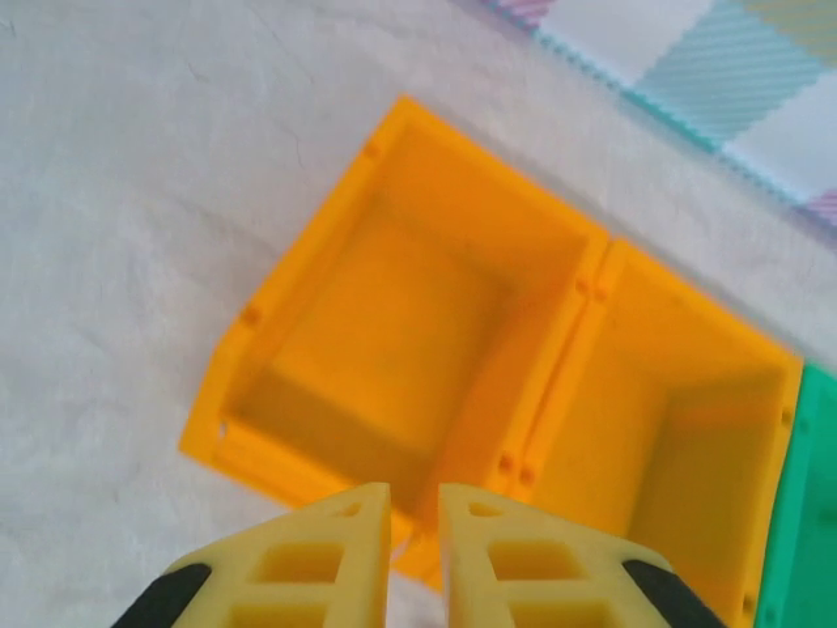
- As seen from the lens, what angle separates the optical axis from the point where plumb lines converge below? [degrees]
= 22
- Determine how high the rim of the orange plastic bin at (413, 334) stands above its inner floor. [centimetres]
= 8
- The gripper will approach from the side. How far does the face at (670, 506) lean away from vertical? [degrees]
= 2
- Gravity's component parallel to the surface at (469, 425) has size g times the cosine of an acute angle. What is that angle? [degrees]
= 1
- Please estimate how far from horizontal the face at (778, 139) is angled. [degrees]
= 89
